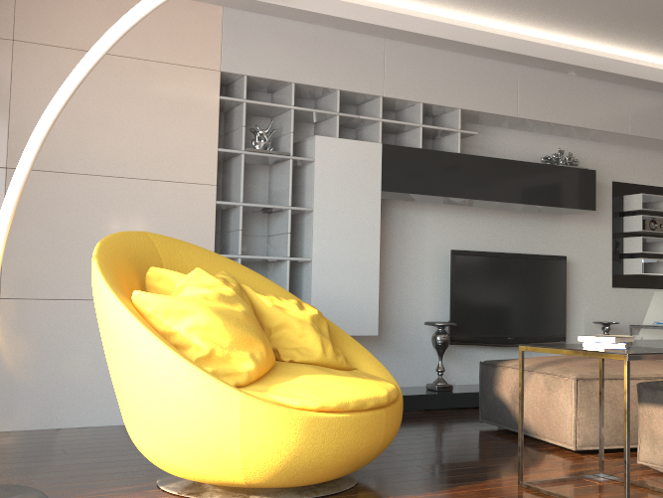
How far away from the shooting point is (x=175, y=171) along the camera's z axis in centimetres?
522

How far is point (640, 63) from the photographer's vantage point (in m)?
6.81

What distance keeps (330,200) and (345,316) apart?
0.76 metres

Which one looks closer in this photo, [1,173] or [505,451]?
[505,451]

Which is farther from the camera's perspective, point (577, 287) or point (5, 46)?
point (577, 287)

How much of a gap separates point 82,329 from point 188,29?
73.2 inches

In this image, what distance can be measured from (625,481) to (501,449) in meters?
1.40

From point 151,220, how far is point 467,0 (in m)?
2.45

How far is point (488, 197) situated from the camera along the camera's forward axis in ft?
20.4

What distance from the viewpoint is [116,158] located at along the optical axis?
508 cm

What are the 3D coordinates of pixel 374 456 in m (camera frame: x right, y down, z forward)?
(0.17, 0.80, 3.39)

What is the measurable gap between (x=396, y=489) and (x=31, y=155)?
70.8 inches

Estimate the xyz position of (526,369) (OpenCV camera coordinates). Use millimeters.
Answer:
(1040, 643, 4611)

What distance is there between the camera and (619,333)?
723cm

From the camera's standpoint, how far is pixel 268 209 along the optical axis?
219 inches

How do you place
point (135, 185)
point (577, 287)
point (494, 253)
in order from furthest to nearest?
point (577, 287) → point (494, 253) → point (135, 185)

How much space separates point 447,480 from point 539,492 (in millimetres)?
393

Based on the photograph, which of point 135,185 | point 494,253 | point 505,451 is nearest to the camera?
point 505,451

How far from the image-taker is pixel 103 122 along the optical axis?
505 cm

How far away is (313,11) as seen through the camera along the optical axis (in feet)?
17.8

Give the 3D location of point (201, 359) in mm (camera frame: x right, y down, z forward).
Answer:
(-446, 380, 3072)

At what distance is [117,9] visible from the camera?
5.11 metres

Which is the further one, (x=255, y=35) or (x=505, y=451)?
(x=255, y=35)
